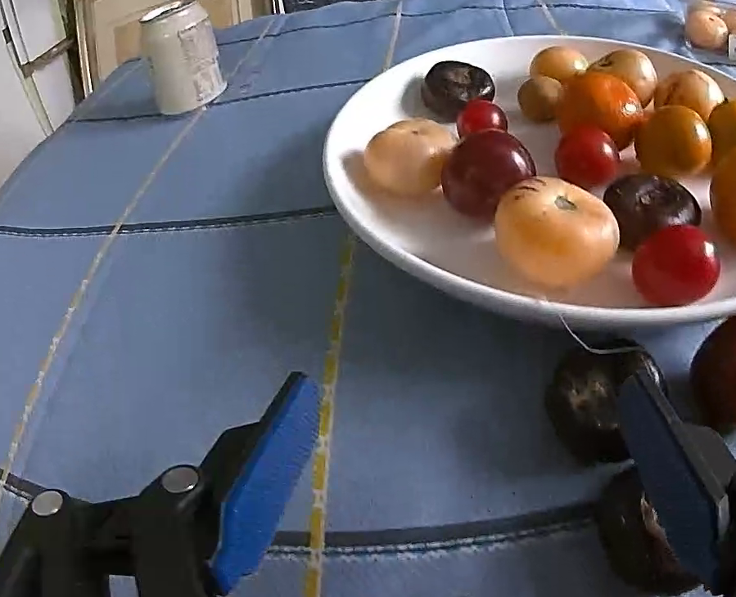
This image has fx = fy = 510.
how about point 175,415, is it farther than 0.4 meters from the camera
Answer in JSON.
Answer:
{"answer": false}
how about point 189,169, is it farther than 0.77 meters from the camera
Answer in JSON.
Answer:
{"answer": false}
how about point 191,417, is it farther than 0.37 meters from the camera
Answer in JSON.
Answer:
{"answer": false}
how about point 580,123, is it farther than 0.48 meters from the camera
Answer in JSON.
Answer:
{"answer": false}
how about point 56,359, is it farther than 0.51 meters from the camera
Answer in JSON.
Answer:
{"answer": false}
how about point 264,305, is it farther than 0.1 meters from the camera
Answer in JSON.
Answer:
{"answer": true}
